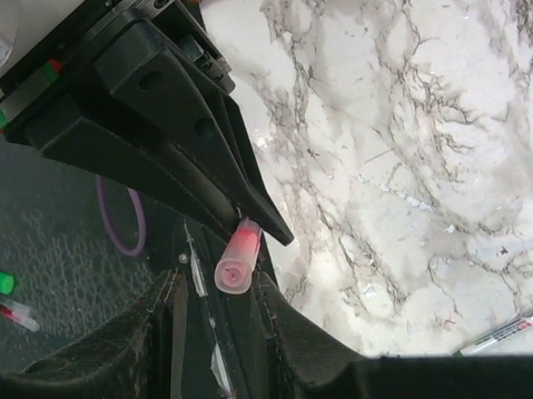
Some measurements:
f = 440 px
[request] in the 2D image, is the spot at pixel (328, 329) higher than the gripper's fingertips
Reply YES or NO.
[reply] NO.
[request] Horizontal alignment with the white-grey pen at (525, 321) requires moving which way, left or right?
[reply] right
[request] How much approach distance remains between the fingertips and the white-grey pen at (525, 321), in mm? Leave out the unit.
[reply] 88
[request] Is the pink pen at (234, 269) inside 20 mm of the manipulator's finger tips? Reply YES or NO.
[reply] YES.
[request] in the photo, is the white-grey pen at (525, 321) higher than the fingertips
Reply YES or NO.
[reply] NO.
